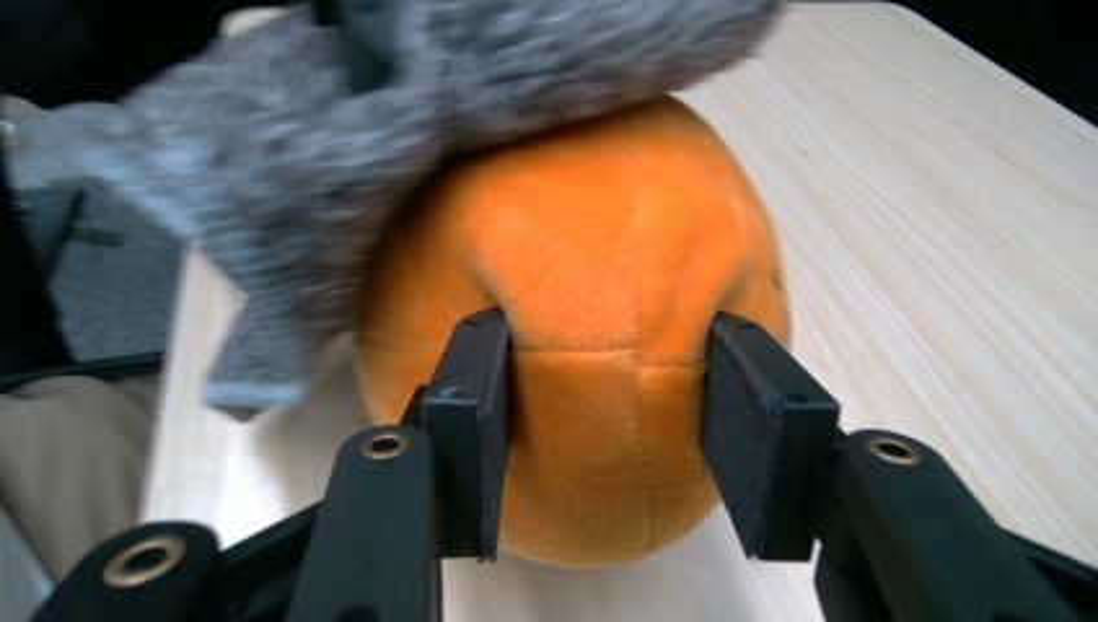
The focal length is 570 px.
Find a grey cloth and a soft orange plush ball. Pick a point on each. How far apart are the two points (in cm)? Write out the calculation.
Grey cloth: at (337, 156), depth ≈ 10.1 cm
Soft orange plush ball: at (591, 226), depth ≈ 8.9 cm
Gap across the image ≈ 4.7 cm
Depth gap = 10.1 - 8.9 = 1.2 cm
Total distance = √(gap across the image² + depth gap²) = √(4.7² + 1.2²) = 4.9 cm
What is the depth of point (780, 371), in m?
0.077
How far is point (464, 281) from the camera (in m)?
0.096
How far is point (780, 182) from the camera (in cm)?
33.0
